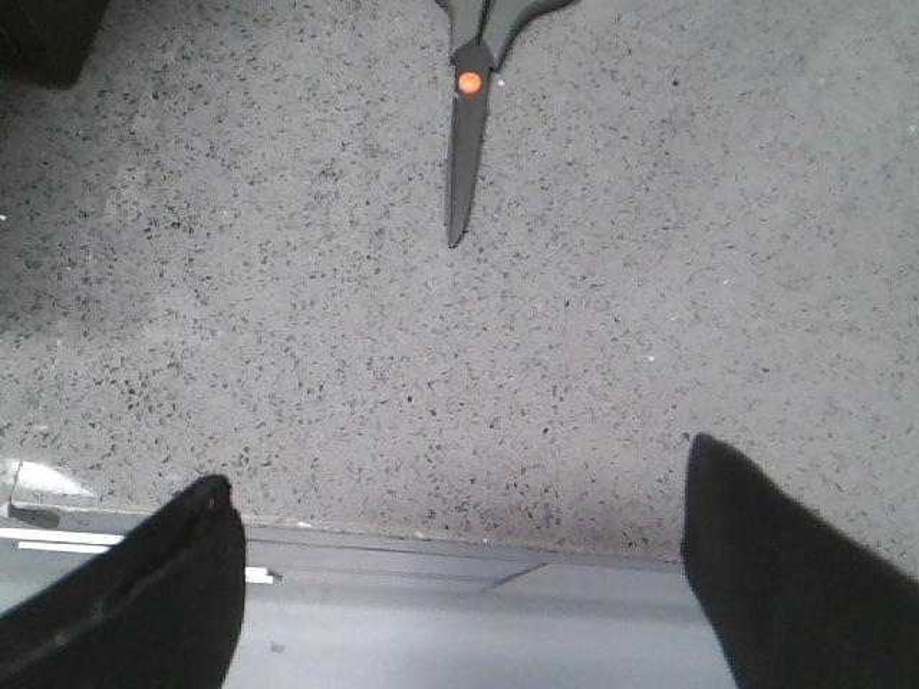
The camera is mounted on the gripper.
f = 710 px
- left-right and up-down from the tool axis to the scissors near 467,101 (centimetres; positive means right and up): [0.1, 5.5]
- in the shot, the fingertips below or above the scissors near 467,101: below
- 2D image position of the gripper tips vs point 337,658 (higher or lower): higher
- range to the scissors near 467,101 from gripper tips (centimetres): 23.9
